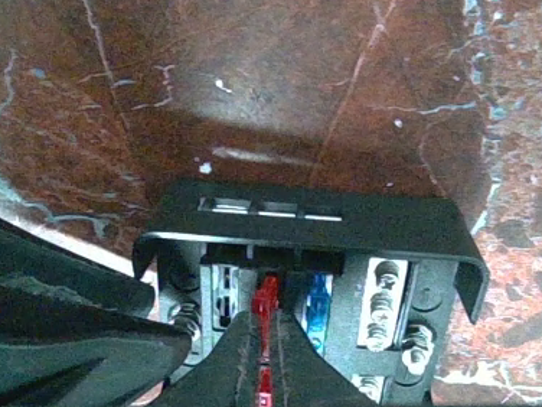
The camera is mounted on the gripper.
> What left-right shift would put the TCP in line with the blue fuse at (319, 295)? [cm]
1.9cm to the right or so.
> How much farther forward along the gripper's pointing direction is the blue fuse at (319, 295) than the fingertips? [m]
Approximately 0.006m.
